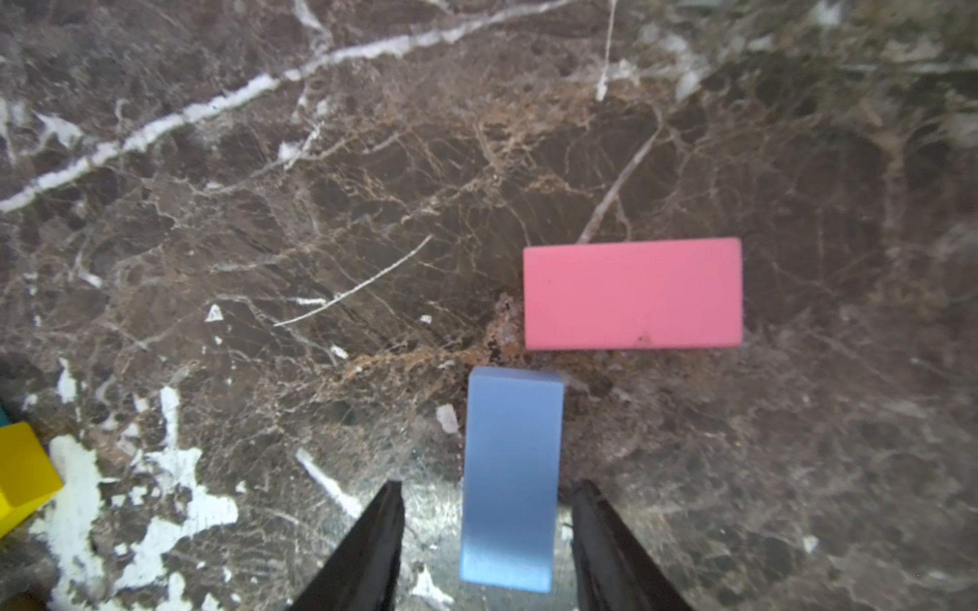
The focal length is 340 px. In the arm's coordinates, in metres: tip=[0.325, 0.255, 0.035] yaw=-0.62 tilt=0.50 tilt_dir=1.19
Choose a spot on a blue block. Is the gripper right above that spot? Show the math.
Blue block: at (511, 475)
Going straight down, the gripper lands at: (490, 488)
Error right in the picture ≈ 0.006 m
Error up in the picture ≈ 0.004 m
Picture right, in the arm's axes = (cos(yaw), sin(yaw)) = (cos(-0.62), sin(-0.62)) = (0.814, -0.581)
Picture up, in the arm's axes = (-sin(yaw), cos(yaw)) = (0.581, 0.814)
Move = error right × picture right + error up × picture up = 0.006 × (0.814, -0.581) + 0.004 × (0.581, 0.814) = (0.007, 0.000) m
Target = tip + move = (0.325, 0.255) + (0.007, 0.000) = (0.332, 0.255) m
Length of the move = √(0.007² + 0.000²) = 0.007 m
Lined up (within 0.02 m)? 0.007 < 0.02, so yes
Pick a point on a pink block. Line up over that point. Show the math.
Pink block: at (631, 294)
Going straight down, the gripper lands at: (490, 488)
Error right in the picture ≈ 0.040 m
Error up in the picture ≈ 0.054 m
Picture right, in the arm's axes = (cos(yaw), sin(yaw)) = (cos(-0.62), sin(-0.62)) = (0.814, -0.581)
Picture up, in the arm's axes = (-sin(yaw), cos(yaw)) = (0.581, 0.814)
Move = error right × picture right + error up × picture up = 0.040 × (0.814, -0.581) + 0.054 × (0.581, 0.814) = (0.064, 0.021) m
Target = tip + move = (0.325, 0.255) + (0.064, 0.021) = (0.389, 0.276) m
Length of the move = √(0.064² + 0.021²) = 0.067 m
Already lined up (within 0.02 m)? 0.067 ≥ 0.02, so no
